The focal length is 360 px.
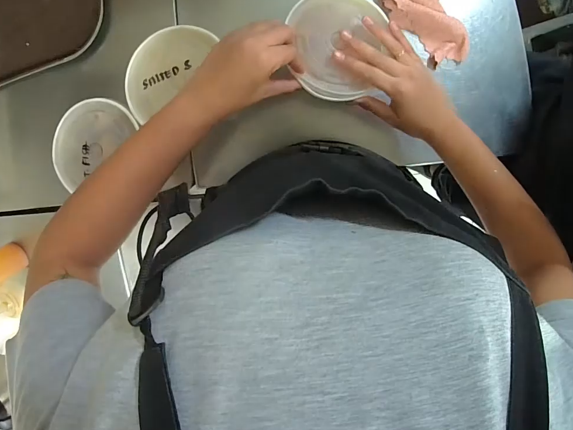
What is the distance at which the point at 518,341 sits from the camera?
0.16 m

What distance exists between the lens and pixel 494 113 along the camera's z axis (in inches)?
19.28

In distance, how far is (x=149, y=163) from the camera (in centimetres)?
32.8

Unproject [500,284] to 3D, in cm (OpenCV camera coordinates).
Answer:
(12.0, 4.2, 17.5)

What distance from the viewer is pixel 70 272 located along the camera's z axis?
27.4cm

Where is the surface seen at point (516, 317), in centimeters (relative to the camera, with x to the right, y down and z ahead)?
(12.9, 6.0, 16.6)

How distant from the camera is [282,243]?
20.3 cm

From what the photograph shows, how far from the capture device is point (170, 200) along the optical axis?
8.45 inches

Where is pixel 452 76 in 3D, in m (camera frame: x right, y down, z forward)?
(0.257, -0.201, 0.476)

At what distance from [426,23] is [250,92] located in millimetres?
291

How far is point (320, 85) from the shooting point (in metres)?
0.39

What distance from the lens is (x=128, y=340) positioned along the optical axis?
0.18 meters

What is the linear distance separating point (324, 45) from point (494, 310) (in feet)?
1.10

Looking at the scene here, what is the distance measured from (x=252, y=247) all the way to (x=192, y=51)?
0.30 m

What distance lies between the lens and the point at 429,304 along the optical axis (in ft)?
0.56
